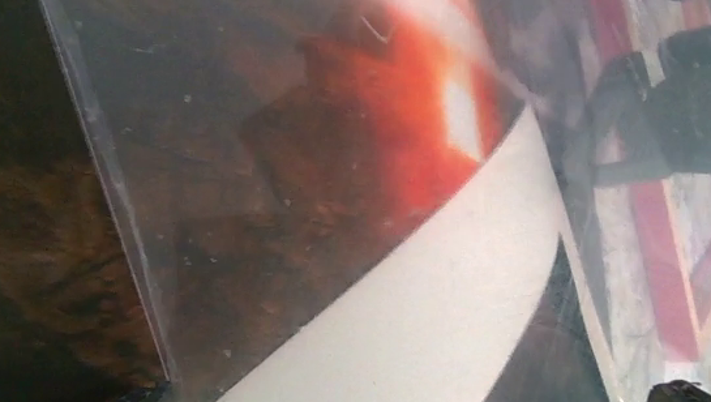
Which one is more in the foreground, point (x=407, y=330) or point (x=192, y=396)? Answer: I'd say point (x=192, y=396).
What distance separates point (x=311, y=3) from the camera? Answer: Its depth is about 14.4 centimeters.
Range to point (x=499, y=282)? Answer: 18.3 centimeters or so.
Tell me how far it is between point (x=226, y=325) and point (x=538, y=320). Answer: Around 12.7 centimeters, point to point.
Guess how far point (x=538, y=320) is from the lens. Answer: The camera is 19.9 centimeters from point (x=538, y=320).
